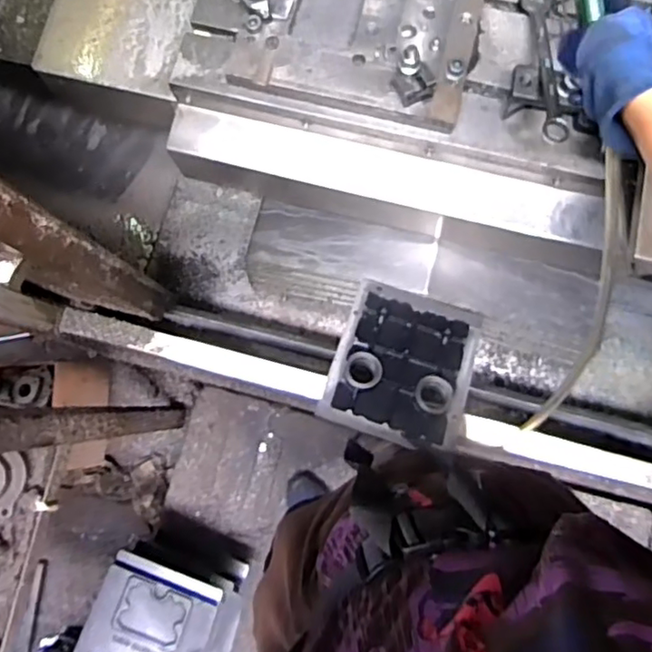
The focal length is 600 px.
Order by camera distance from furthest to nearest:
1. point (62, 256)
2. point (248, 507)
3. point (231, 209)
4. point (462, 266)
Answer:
1. point (248, 507)
2. point (231, 209)
3. point (462, 266)
4. point (62, 256)

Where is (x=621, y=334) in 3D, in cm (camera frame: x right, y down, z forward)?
(56.4, 0.8, 116.4)

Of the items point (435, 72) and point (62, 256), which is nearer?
point (62, 256)

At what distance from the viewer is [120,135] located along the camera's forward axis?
1.279 m

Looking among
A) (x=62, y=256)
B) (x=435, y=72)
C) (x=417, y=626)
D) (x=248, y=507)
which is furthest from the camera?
(x=248, y=507)

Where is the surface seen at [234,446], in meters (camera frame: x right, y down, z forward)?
(-0.207, 0.261, 1.404)

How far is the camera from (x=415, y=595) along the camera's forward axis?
371 mm

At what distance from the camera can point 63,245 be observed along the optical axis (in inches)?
24.88

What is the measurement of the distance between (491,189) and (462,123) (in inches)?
5.53

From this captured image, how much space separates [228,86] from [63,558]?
3.980 feet

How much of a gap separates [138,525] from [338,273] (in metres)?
0.856

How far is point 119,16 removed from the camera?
886 millimetres

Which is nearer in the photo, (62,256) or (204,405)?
(62,256)

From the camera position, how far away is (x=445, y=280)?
3.297 feet

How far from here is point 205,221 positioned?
120.6cm

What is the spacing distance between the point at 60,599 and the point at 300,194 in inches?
44.35

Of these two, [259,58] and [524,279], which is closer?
[259,58]

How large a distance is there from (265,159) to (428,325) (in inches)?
14.65

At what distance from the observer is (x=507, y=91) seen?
0.807 metres

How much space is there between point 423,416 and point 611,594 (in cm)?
61.3

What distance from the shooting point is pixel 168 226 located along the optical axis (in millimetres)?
1216

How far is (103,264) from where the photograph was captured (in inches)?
29.09

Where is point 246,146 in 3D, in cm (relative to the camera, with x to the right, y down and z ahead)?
(-12.5, -28.4, 90.8)
